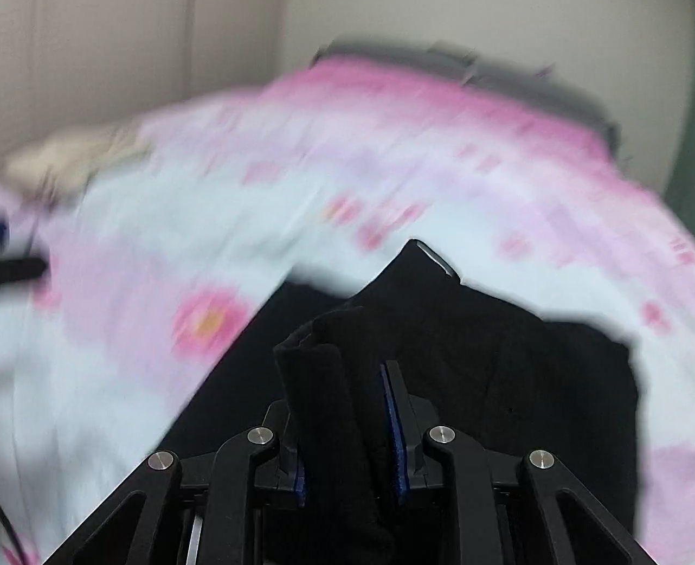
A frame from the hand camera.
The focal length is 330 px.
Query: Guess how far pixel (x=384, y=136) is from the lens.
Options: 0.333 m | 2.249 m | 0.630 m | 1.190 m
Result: 0.630 m
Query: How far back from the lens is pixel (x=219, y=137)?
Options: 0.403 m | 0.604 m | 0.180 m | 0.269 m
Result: 0.604 m
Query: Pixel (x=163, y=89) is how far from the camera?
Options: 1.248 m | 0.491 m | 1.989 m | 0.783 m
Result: 1.248 m
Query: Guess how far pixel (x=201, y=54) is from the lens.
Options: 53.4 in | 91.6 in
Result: 53.4 in
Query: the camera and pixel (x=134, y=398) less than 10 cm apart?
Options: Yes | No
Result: No
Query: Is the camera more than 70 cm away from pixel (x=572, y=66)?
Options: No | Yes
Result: Yes
